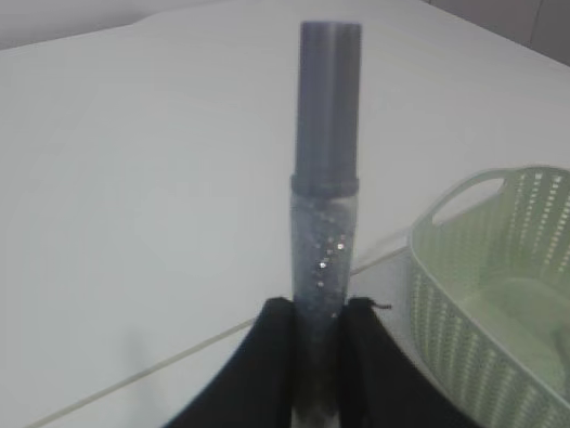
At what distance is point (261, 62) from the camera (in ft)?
2.251

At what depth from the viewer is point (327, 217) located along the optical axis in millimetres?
106

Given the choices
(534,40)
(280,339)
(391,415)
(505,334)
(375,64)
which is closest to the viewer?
(391,415)

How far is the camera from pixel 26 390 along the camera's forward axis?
1.134 ft

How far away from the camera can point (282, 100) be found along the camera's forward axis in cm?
61.2

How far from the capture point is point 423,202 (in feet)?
1.555

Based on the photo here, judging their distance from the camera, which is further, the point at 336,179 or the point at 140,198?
the point at 140,198

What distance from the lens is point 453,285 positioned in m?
0.379

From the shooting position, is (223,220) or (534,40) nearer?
(223,220)

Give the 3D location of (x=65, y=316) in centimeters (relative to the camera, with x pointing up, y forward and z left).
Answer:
(-7.2, 38.7, 15.4)

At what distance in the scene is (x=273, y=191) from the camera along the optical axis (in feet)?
1.604

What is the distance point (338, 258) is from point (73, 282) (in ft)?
1.146

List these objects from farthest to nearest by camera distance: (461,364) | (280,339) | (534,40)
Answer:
(534,40) > (461,364) > (280,339)

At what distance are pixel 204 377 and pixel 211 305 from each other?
5.8 centimetres

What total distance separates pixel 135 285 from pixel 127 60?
39.2cm

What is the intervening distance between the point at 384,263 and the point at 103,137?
0.323m

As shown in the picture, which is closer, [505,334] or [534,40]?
[505,334]

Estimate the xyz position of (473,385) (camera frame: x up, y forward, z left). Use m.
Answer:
(-0.092, 0.289, -0.101)

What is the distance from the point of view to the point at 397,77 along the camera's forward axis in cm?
65.4

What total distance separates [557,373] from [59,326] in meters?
0.333

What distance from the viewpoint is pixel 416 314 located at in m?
0.320

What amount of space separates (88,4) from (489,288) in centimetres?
65.7

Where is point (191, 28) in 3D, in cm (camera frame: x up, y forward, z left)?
(26.7, 76.9, 13.5)
